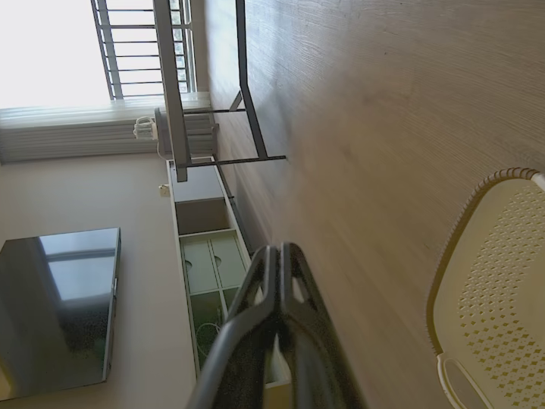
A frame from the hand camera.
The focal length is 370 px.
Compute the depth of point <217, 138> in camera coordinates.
354.7 cm
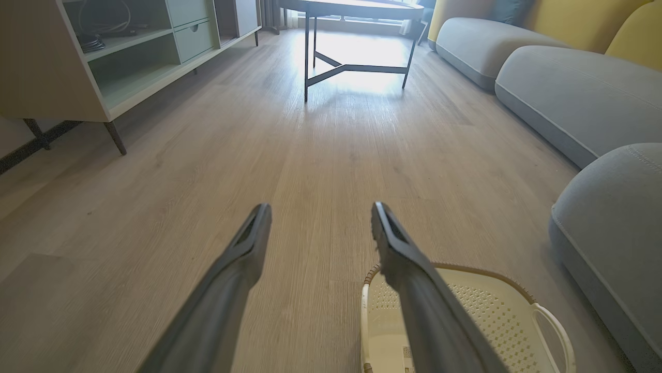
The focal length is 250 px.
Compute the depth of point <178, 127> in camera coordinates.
114.5 cm
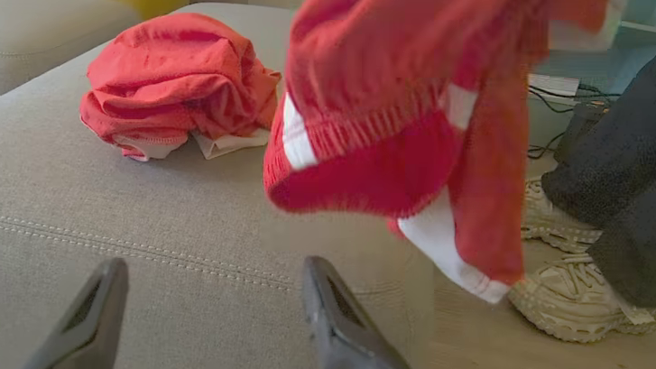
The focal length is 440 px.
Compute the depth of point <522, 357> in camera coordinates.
81.4 cm
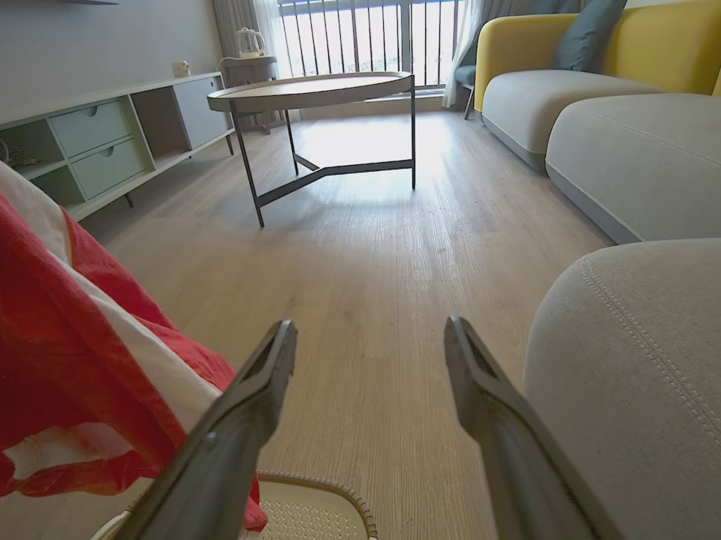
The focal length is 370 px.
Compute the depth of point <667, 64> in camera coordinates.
147.6 cm
